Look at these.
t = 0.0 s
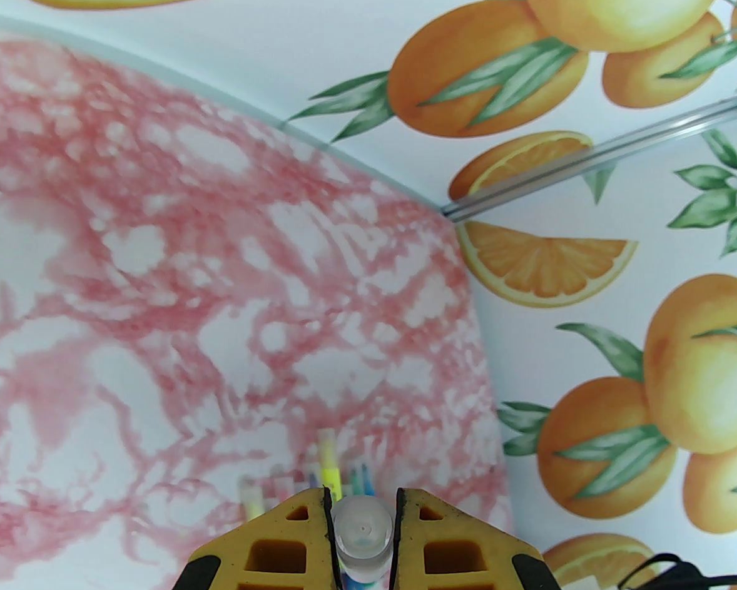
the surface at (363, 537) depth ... 73 mm.
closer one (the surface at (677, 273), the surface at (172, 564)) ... The surface at (172, 564).
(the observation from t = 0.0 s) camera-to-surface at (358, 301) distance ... 460 mm.
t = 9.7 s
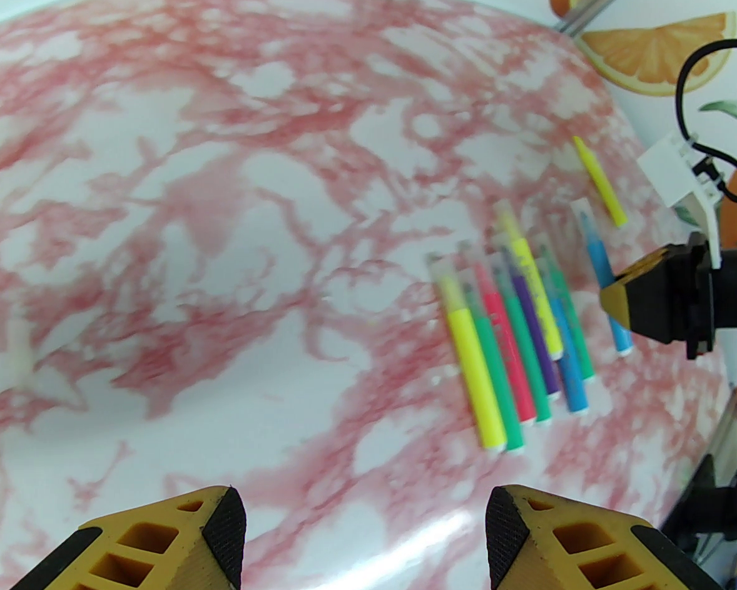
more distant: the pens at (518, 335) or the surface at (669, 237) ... The surface at (669, 237).
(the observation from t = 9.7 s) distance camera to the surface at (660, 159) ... 212 mm.
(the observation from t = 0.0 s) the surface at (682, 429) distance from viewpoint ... 530 mm.
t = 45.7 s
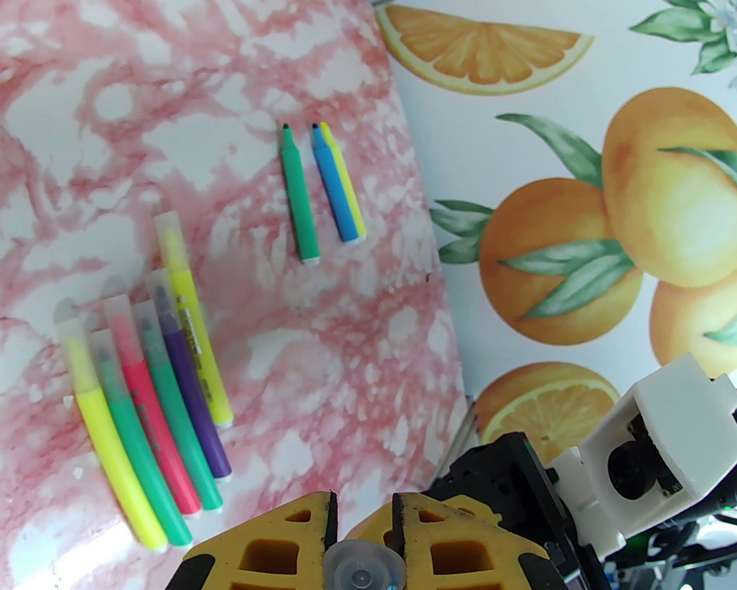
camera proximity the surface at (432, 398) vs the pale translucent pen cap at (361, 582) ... The pale translucent pen cap at (361, 582).
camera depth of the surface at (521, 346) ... 667 mm.
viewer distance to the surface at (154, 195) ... 222 mm.
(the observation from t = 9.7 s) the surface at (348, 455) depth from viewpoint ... 226 mm.
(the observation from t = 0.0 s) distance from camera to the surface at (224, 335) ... 306 mm.
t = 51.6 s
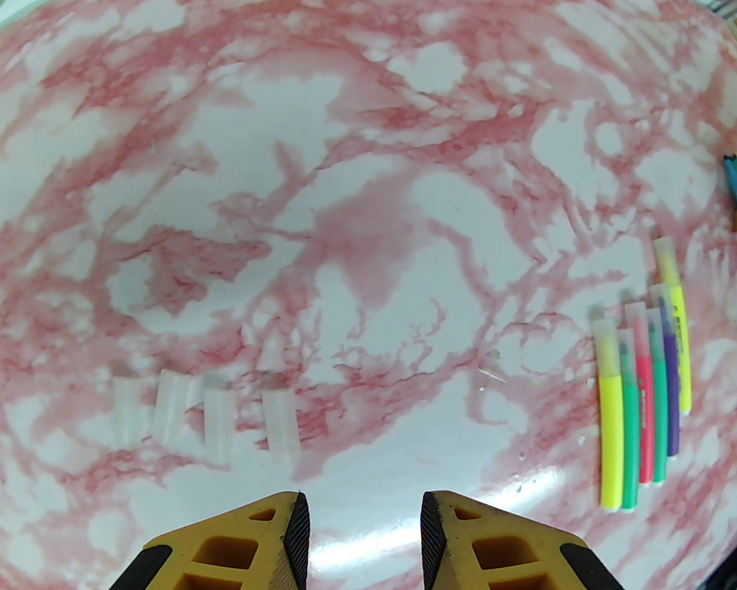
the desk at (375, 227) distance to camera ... 216 mm.
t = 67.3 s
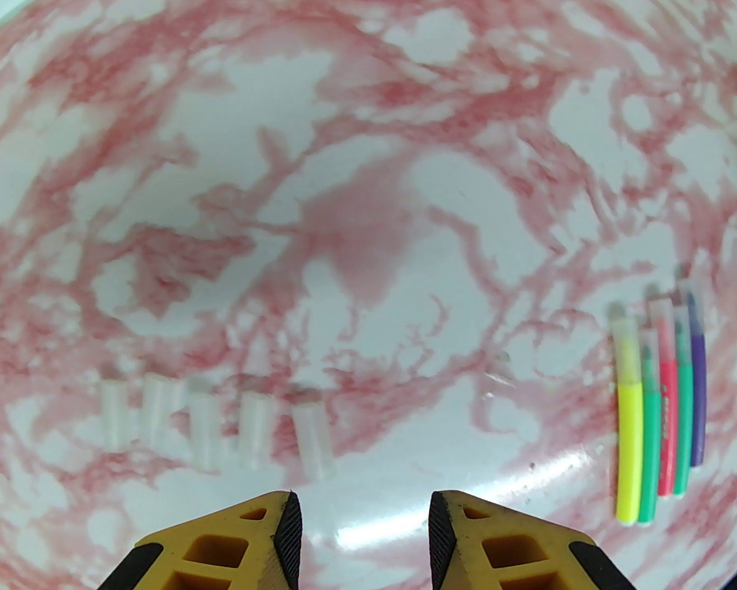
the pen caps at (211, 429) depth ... 188 mm.
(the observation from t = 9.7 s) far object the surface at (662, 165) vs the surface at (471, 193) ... The surface at (471, 193).
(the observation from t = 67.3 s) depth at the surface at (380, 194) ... 194 mm.
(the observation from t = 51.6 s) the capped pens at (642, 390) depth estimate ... 225 mm.
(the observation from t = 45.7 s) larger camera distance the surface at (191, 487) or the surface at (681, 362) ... The surface at (191, 487).
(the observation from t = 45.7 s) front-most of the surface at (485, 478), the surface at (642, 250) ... The surface at (485, 478).
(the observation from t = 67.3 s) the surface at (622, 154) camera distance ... 204 mm.
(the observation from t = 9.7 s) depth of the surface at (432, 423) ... 253 mm.
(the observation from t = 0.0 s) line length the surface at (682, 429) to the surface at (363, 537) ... 725 mm.
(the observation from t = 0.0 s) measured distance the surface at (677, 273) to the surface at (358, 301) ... 546 mm.
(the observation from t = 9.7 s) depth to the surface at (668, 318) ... 231 mm.
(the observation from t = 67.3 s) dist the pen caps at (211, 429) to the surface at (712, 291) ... 316 mm.
